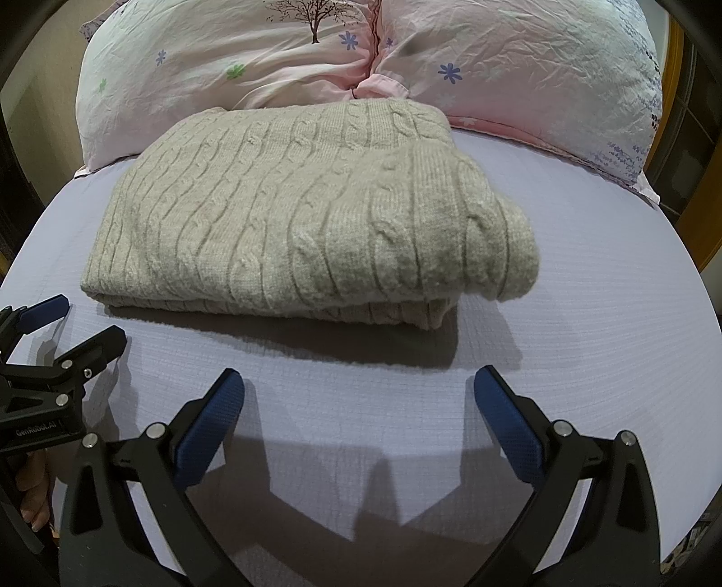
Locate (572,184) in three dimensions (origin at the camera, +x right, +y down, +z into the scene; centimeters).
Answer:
(23.6, -12.4, 22.2)

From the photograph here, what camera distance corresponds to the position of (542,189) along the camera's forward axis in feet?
0.688

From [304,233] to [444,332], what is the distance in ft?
0.285

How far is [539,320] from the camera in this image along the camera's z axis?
0.458 ft

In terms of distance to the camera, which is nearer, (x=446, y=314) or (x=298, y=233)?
(x=298, y=233)

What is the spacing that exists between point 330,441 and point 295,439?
0.051 ft

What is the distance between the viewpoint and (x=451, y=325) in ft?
0.455

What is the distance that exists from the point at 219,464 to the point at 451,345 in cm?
12.8

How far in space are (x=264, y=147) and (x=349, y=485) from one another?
18.1 centimetres

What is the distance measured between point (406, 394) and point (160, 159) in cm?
21.4

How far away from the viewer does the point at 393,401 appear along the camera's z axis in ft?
0.393

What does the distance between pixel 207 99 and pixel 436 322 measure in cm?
33.7

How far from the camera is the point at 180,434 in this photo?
63 mm

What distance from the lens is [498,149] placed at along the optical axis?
0.244 m

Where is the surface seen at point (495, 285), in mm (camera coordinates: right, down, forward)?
(46, -4, 85)

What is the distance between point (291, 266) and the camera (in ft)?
0.305

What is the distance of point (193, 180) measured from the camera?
0.128m

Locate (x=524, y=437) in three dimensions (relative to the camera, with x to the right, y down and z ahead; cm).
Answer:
(5.2, 4.4, 6.8)

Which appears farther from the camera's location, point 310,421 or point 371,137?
point 371,137

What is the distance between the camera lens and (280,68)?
21.9 cm

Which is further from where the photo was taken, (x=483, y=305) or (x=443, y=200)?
(x=483, y=305)
